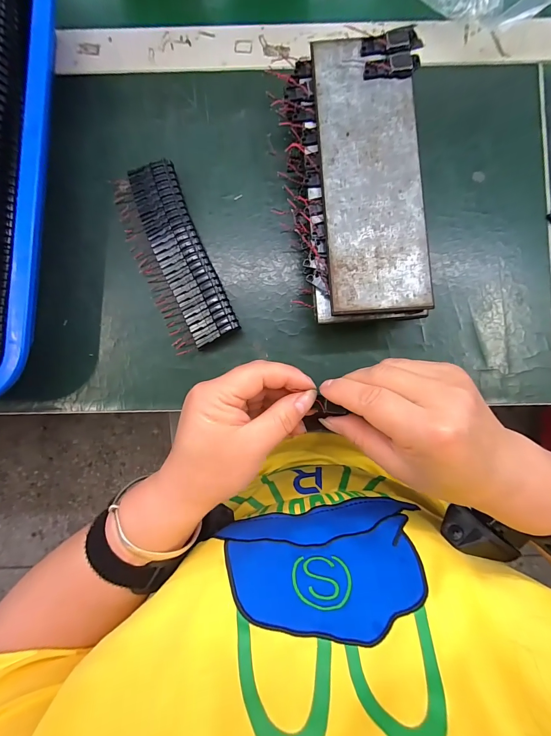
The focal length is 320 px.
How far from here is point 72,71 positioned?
0.28 m

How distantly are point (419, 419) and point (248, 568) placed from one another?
145 mm

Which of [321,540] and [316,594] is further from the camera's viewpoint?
[321,540]

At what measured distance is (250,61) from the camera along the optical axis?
0.28m

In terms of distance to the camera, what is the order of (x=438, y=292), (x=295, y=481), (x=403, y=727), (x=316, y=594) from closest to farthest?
1. (x=403, y=727)
2. (x=316, y=594)
3. (x=438, y=292)
4. (x=295, y=481)

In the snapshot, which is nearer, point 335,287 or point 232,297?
point 335,287

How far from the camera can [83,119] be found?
281 millimetres

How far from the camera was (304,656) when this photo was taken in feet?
0.57

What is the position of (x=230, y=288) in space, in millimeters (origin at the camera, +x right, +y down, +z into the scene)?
(-38, -67, 272)

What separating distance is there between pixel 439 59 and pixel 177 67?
231mm

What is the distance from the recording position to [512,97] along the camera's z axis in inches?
11.18

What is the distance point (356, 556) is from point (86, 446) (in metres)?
1.06

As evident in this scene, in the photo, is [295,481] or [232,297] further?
[295,481]

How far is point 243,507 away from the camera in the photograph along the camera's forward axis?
0.990 feet

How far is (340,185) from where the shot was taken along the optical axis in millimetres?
229

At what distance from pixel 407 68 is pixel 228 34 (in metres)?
0.17

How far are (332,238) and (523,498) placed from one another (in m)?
0.20

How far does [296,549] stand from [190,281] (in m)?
0.21

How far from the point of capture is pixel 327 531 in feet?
0.77

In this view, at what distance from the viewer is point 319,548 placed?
224 mm

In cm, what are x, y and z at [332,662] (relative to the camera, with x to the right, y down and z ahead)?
(3.1, 15.9, 17.4)

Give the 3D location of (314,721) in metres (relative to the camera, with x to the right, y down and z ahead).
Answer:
(0.018, 0.168, 0.153)

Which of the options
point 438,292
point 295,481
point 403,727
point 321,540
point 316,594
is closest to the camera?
point 403,727
